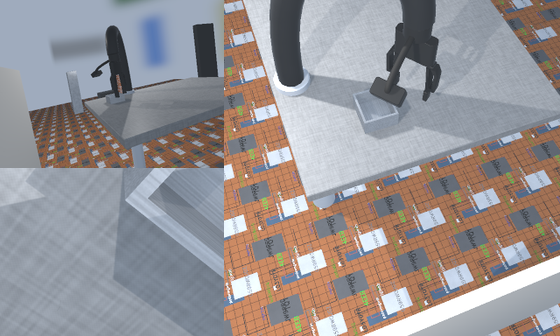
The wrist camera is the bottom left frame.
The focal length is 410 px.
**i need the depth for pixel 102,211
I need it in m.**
Approximately 0.185 meters.

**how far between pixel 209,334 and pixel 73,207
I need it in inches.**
My estimate is 4.0 inches.

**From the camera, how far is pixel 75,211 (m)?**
It's about 0.185 meters away.

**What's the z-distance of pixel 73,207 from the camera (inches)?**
I'd say 7.3 inches.

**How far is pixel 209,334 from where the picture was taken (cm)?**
I'd estimate 21.9 centimeters.

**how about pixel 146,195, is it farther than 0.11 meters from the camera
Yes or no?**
yes

